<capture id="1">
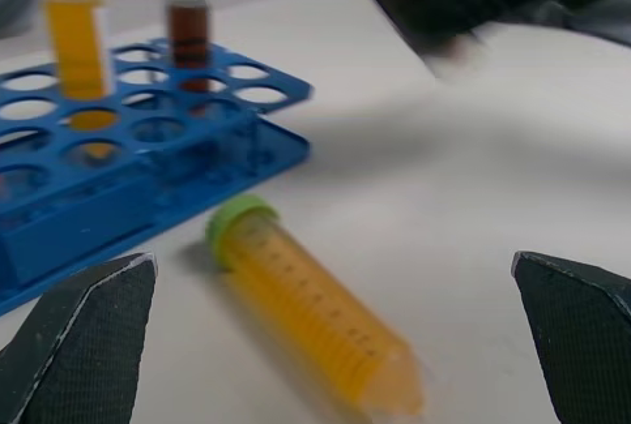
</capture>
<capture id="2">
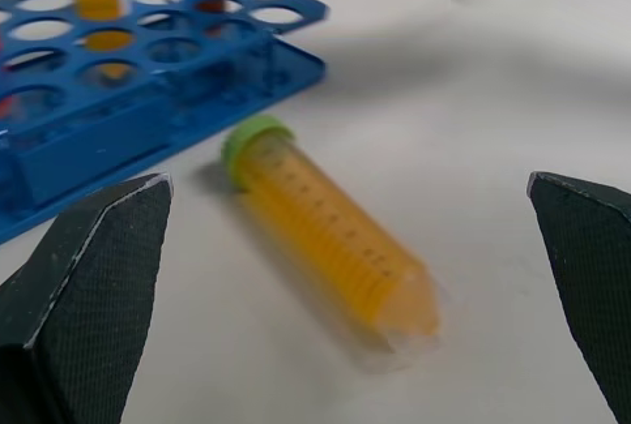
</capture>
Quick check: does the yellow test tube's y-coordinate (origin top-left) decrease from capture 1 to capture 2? yes
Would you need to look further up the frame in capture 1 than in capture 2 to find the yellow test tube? no
